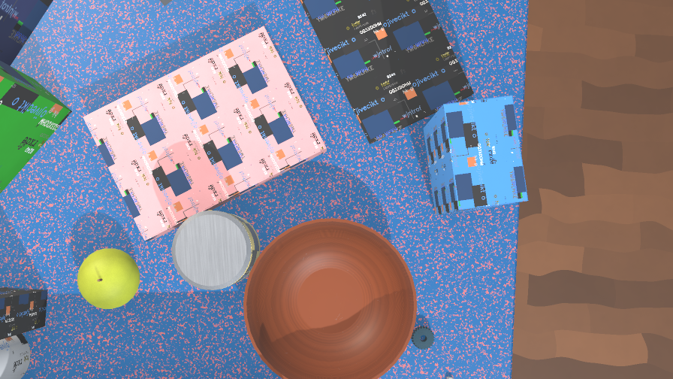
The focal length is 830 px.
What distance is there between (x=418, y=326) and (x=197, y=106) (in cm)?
32.5

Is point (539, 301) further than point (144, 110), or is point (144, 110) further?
point (539, 301)

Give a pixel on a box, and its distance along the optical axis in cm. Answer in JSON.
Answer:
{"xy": [475, 156], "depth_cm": 72.5}

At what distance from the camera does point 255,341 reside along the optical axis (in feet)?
2.67

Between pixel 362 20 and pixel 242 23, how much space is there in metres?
0.13

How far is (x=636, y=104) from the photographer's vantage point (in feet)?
5.05

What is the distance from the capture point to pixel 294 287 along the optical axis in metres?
0.87

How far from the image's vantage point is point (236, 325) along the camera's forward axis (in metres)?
0.87

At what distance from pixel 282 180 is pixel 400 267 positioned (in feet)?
0.52

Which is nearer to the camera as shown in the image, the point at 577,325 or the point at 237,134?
the point at 237,134

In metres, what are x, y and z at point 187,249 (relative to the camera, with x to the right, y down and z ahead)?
(-0.138, 0.055, 0.768)

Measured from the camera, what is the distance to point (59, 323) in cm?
87.2

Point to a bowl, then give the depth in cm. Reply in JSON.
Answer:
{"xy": [330, 302], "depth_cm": 87.1}

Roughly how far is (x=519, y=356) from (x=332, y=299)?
0.75 metres

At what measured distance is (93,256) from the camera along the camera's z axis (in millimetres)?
830

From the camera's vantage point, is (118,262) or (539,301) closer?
(118,262)

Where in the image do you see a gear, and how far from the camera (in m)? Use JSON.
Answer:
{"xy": [424, 342], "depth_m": 0.859}

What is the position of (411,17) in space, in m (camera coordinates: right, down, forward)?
(0.079, -0.182, 0.883)

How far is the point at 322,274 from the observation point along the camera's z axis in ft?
2.86

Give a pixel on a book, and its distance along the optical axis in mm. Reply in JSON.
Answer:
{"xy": [205, 134], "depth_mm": 852}

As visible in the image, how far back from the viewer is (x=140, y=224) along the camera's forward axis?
846mm
